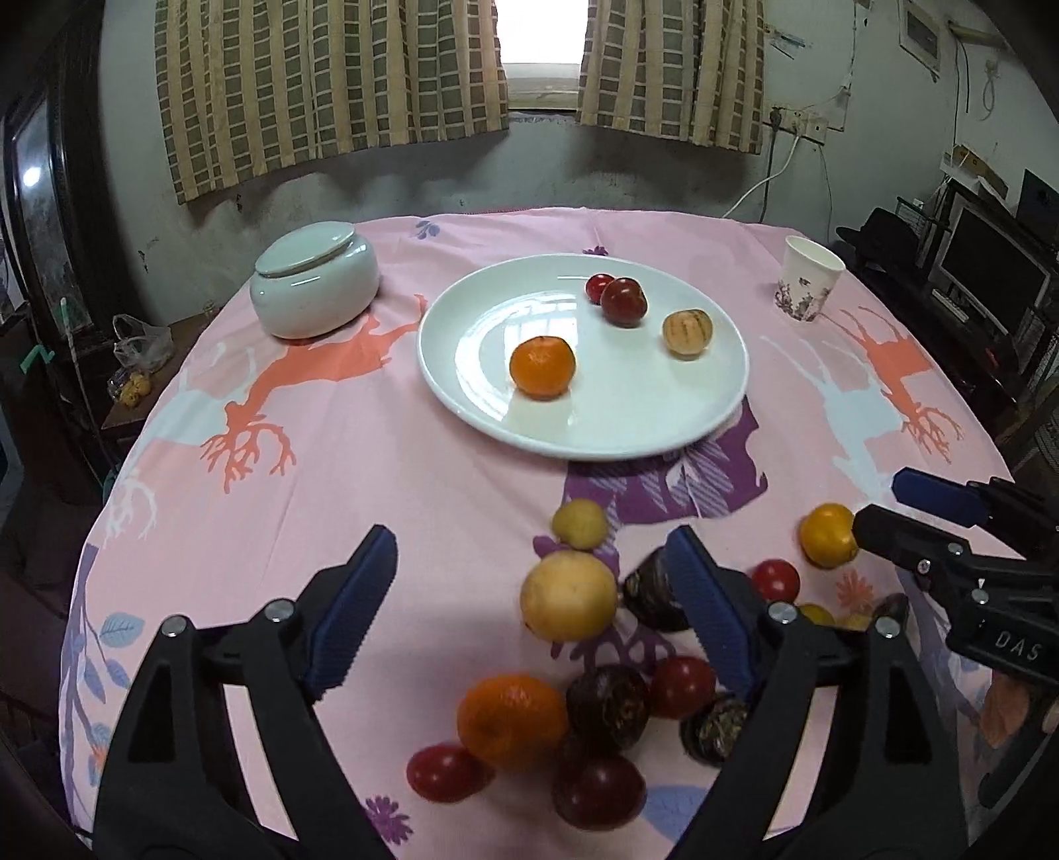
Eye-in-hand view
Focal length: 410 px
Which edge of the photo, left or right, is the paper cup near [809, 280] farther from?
Left.

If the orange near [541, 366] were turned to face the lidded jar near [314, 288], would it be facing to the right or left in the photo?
Left.

